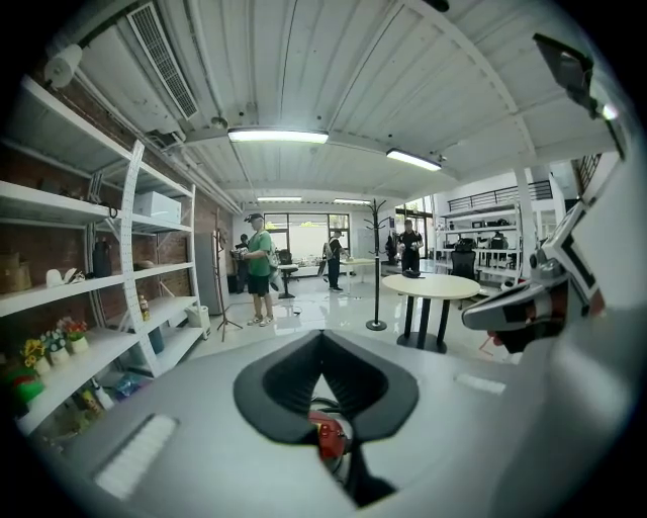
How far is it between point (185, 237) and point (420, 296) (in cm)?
341.4

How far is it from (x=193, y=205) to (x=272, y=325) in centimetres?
193.1

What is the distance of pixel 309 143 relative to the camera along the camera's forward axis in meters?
2.143

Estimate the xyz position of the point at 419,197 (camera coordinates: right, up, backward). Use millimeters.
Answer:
(3084, 2053, -4221)

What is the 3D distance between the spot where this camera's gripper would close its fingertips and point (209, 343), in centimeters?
221.7

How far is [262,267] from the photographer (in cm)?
201.7

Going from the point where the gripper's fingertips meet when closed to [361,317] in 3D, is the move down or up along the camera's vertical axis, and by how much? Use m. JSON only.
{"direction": "down", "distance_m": 0.819}

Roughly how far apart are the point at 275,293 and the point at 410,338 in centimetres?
309.1

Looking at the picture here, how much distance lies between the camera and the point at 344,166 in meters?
2.951

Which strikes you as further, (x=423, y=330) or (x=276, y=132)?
(x=276, y=132)

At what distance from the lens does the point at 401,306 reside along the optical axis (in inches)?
100.80

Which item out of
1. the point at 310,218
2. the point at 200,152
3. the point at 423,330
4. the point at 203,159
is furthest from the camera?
the point at 310,218

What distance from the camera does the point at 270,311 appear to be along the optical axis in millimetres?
2219

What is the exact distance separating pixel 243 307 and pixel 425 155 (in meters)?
4.669

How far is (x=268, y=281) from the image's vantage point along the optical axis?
6.975ft

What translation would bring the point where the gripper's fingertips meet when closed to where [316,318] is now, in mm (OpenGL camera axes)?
(-98, -847, -2246)

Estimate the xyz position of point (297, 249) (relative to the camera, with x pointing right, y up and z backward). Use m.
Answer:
(-0.885, 0.443, -5.382)

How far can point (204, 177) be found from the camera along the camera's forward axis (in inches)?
82.14

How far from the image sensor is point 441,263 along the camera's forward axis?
3.180 meters

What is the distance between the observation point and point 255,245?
6.528 ft

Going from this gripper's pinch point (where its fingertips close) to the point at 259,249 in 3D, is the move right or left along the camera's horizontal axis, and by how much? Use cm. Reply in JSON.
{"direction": "left", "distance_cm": 85.8}

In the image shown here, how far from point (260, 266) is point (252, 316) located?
1034 millimetres

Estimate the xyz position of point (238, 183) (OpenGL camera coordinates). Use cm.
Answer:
(-209.2, 194.1, -327.4)

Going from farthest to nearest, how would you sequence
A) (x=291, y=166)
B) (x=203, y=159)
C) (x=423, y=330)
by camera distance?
(x=291, y=166), (x=203, y=159), (x=423, y=330)

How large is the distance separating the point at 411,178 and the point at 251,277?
4247mm

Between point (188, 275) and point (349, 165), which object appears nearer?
point (188, 275)

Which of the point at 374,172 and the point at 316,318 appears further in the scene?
the point at 374,172
